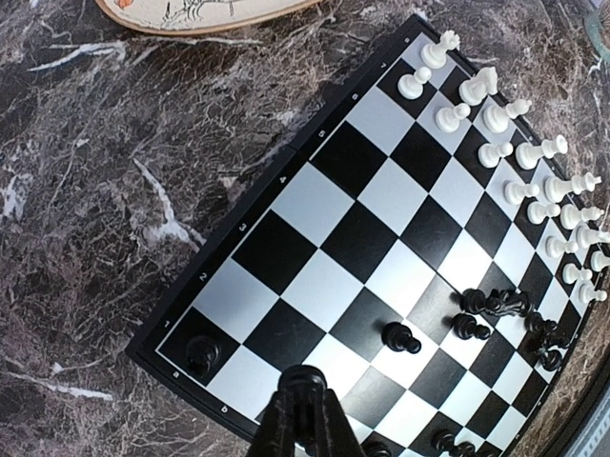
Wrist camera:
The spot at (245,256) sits 0.161 m from the camera.
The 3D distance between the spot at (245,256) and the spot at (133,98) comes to 0.119 m.
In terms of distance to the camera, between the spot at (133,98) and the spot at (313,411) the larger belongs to the spot at (133,98).
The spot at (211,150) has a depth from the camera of 0.177 m.
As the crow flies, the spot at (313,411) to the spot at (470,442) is 0.175 m.
